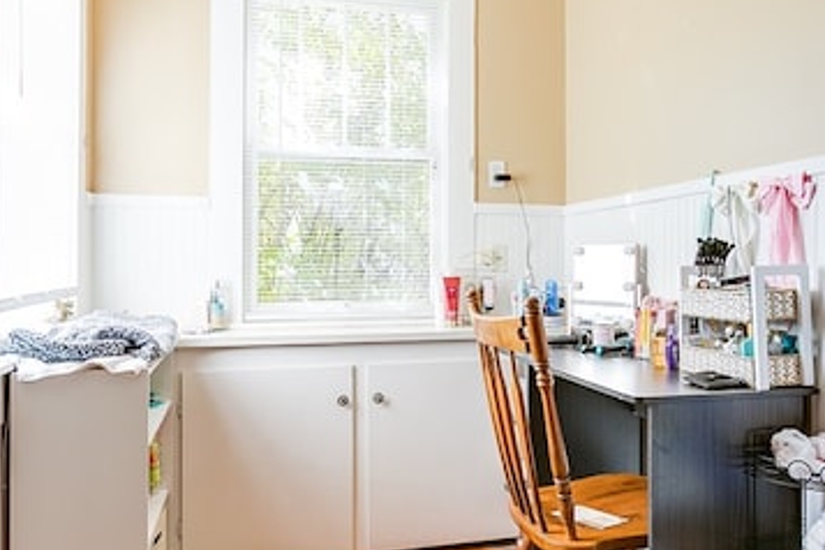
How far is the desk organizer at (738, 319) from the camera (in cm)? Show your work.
Opposite edges: (677, 326), (815, 326)
Real size ≈ 33.3 cm
Size in the image = 815 - 677 = 138 px
Focal length ≈ 720 px
Depth = focal length × real size / size in the image = 720 × 33.3 / 138 = 173.7 cm
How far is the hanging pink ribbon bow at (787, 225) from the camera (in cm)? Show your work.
Opposite edges: (785, 176), (785, 266)
Real size ≈ 22.8 cm
Size in the image = 266 - 176 = 90 px
Depth = focal length × real size / size in the image = 720 × 22.8 / 90 = 182.4 cm
